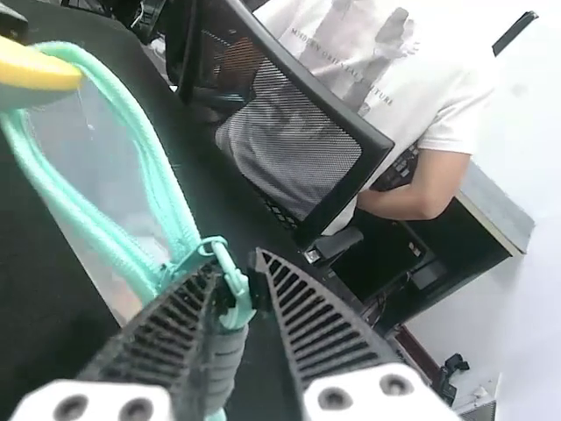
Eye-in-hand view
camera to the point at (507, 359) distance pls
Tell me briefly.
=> 1.4 meters.
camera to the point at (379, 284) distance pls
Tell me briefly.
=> 1.7 meters.
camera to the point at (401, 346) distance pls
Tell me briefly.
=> 1.8 meters.
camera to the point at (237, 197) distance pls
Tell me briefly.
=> 0.6 meters.
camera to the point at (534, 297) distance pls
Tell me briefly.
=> 1.4 meters.
